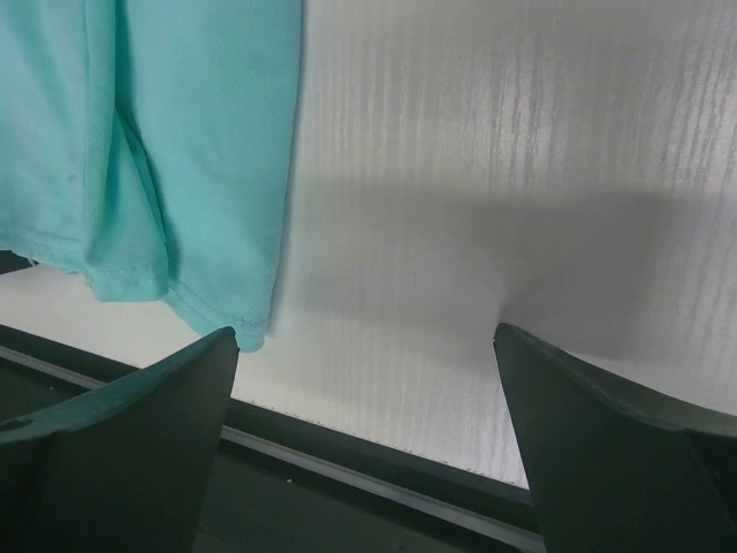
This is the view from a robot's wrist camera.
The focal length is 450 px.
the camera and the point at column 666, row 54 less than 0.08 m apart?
No.
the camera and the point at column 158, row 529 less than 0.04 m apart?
No.
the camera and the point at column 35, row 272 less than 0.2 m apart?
No.
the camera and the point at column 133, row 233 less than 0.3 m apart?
Yes.
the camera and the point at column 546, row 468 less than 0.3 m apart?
Yes.
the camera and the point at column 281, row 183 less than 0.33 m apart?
Yes.
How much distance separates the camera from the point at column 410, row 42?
0.138 m.
